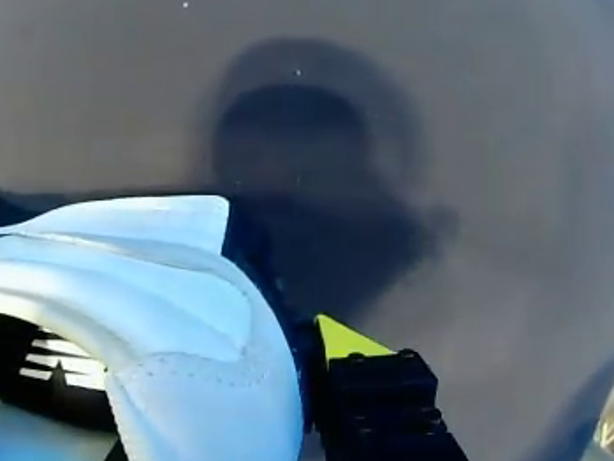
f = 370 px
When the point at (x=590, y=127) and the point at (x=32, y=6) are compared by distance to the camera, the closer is the point at (x=32, y=6).
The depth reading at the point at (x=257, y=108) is 153 mm.
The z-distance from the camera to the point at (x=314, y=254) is 167 mm.
